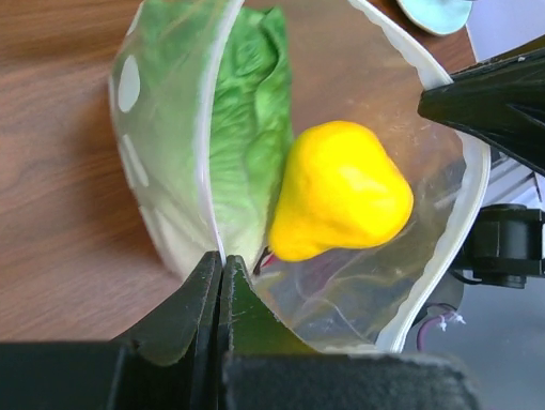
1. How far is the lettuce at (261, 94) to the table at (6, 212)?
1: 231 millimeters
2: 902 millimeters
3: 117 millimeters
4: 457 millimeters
1
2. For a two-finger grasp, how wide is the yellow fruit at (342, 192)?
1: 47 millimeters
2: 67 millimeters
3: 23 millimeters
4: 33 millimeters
2
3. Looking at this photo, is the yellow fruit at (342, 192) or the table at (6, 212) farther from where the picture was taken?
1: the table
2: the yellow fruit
1
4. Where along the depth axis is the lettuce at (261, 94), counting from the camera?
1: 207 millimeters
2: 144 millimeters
1
